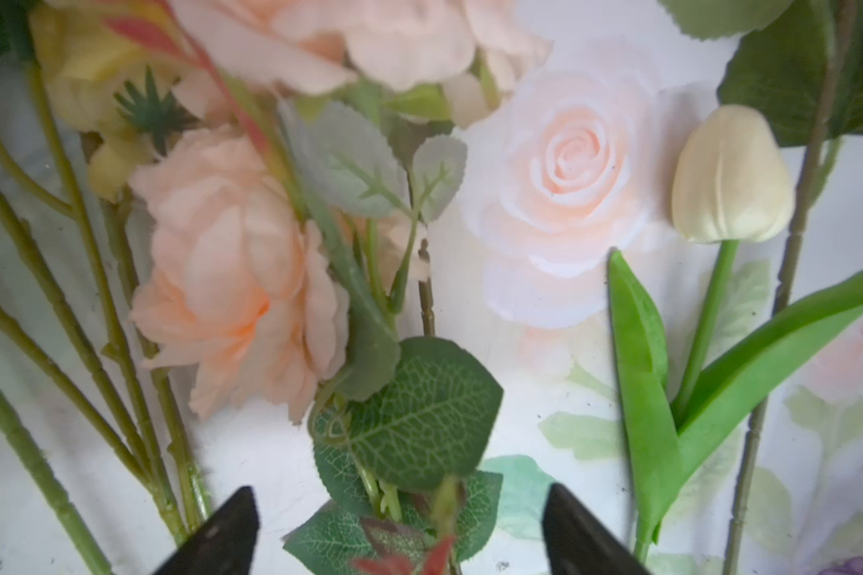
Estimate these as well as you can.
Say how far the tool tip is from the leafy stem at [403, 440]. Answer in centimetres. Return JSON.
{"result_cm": 3.1}
